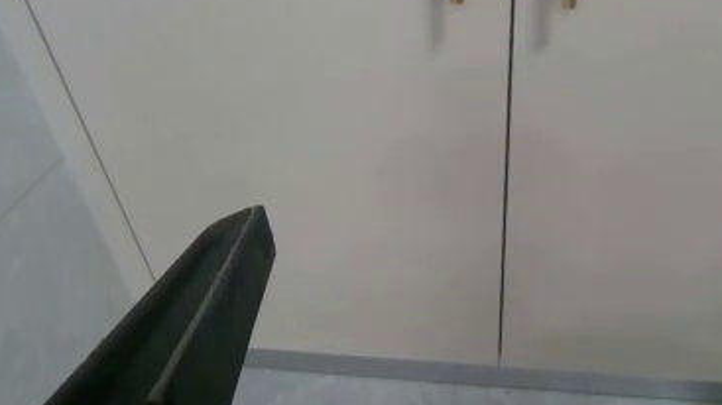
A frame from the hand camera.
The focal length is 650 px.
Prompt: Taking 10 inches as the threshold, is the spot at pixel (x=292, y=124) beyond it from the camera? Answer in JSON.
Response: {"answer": true}

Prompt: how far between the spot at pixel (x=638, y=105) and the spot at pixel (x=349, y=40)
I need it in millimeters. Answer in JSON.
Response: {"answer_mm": 246}

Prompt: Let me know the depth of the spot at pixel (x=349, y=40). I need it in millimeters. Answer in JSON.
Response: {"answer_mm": 548}

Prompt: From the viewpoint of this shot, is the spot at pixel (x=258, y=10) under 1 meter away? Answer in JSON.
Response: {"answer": true}

